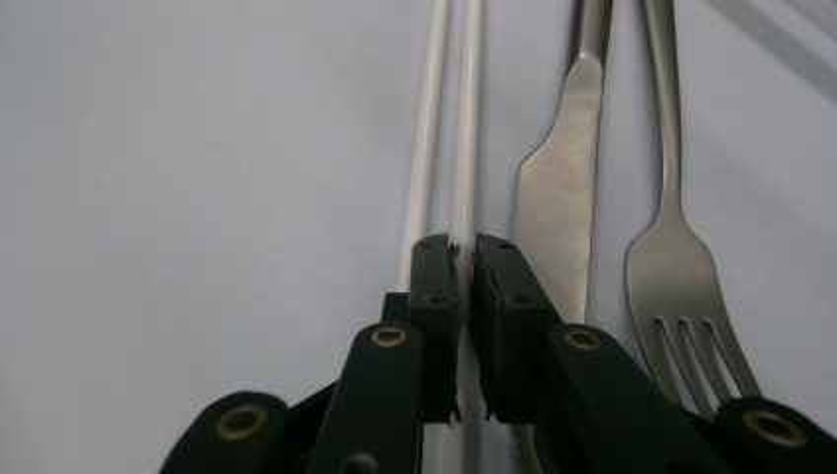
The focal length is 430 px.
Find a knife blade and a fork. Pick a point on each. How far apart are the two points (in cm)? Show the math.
Knife blade: pixel (555, 172), depth: about 11.8 cm
Fork: pixel (682, 318), depth: about 10.5 cm
Difference across the image: about 4.7 cm
Depth difference = 11.8 - 10.5 = 1.3 cm
Straight-line distance = sqrt(difference across the image^2 + depth difference^2) = sqrt(4.7^2 + 1.3^2) = 4.9 cm
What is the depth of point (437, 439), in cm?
8.5
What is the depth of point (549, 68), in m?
0.126
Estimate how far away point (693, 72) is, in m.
0.123
